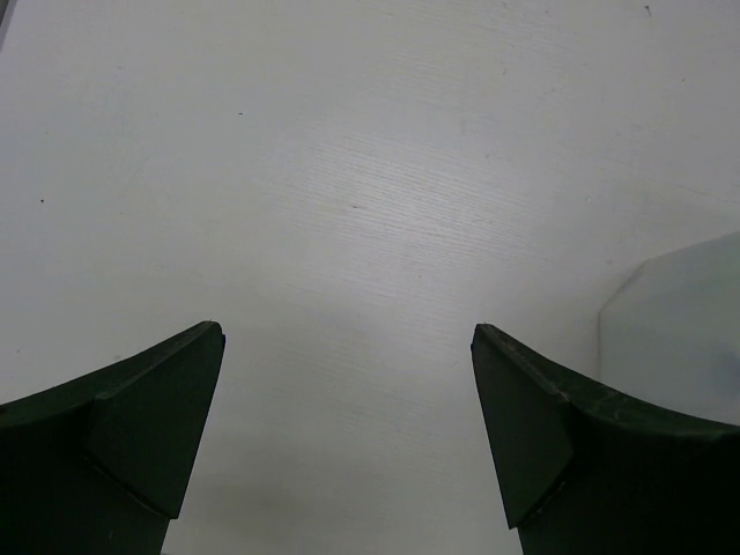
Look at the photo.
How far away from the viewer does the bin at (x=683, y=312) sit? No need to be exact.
27 cm from the camera.
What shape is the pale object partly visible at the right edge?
The visible part looks boxy, with straight edges and an angled corner.
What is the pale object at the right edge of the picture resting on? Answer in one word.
Table
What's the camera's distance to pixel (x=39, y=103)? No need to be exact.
Roughly 36 cm.
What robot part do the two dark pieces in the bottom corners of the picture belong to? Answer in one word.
Gripper
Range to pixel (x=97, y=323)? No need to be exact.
35 cm, roughly.
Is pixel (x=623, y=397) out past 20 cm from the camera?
No
